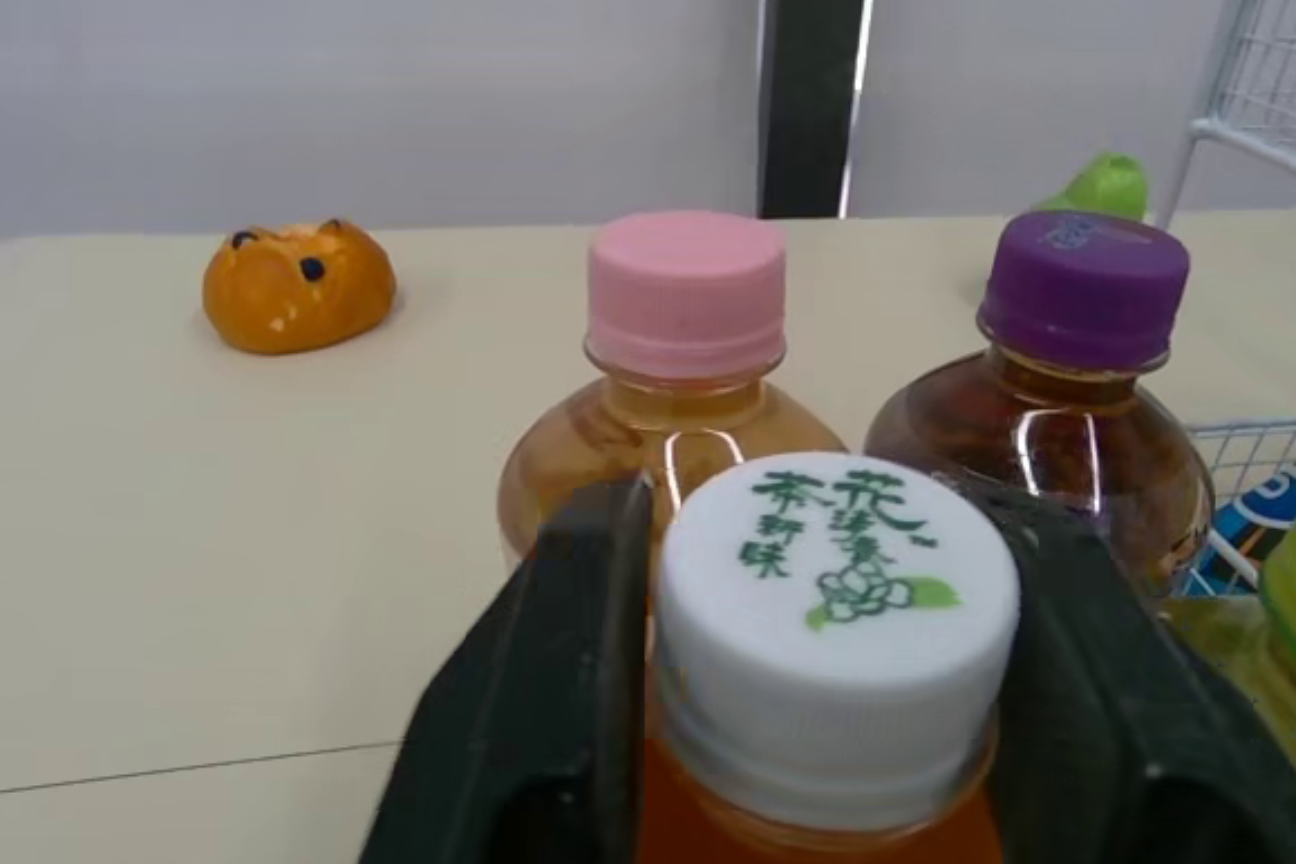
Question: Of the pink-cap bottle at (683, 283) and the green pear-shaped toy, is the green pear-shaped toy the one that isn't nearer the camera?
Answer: Yes

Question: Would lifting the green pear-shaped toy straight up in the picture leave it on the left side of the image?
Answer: No

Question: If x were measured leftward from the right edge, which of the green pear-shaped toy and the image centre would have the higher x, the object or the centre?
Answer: The centre

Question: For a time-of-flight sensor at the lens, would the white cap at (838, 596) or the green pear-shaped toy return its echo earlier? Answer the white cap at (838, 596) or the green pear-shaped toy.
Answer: The white cap

